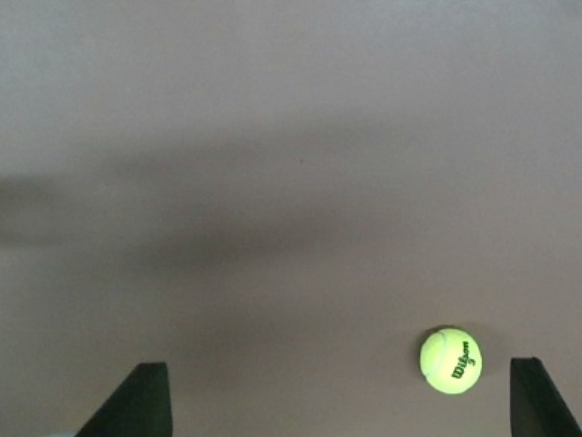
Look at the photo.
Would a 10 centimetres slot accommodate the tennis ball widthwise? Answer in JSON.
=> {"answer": true}
